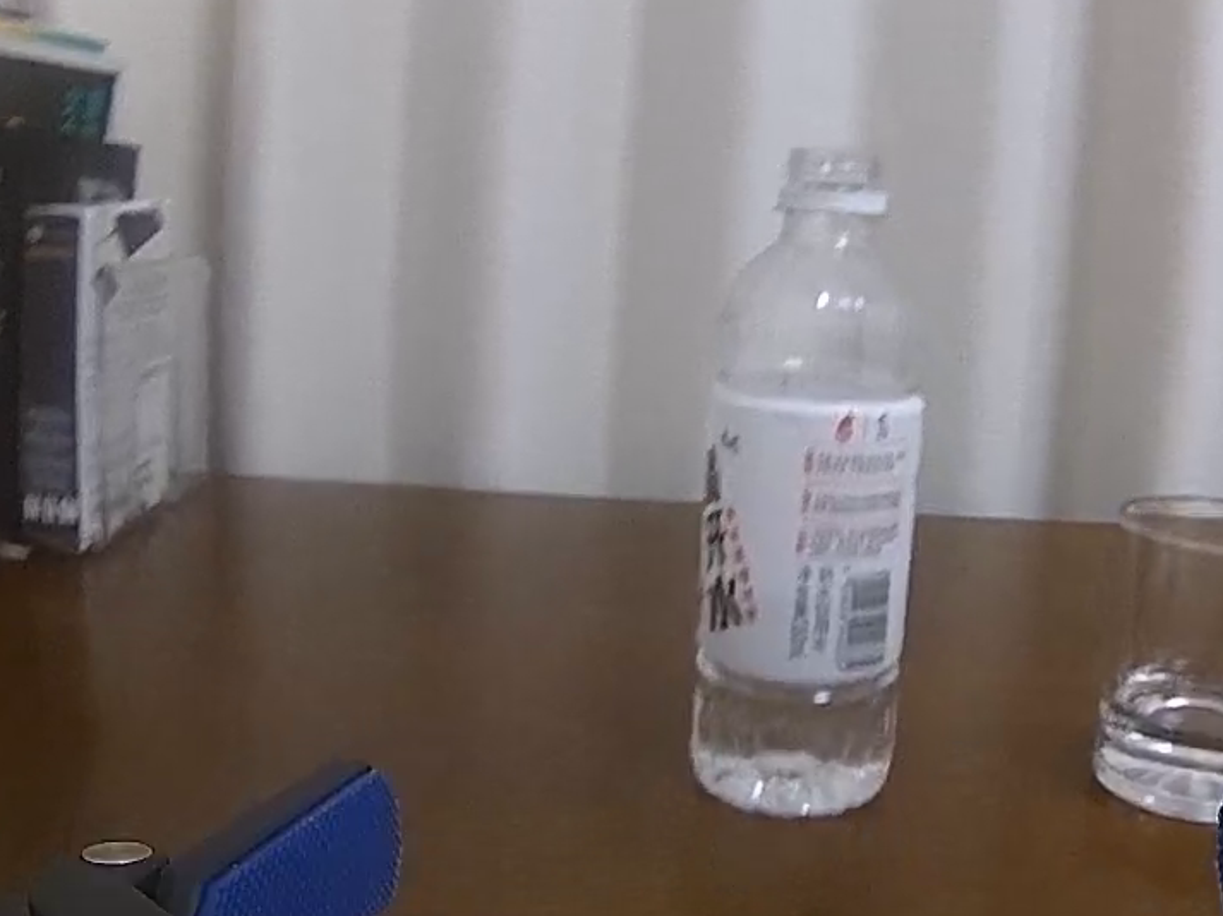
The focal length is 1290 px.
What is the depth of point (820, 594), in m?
0.33
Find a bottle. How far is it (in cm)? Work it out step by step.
Location: (808, 498)
Edges: (785, 817), (836, 152)
Span in pixels = sqrt((836 - 785)^2 + (817 - 152)^2) = 667 px
Real span: about 18.1 cm
Distance from the camera = focal length * real span / span in pixels = 1290 * 18.1 / 667 = 35.0 cm
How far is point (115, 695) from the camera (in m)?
0.38
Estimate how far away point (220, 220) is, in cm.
67.3
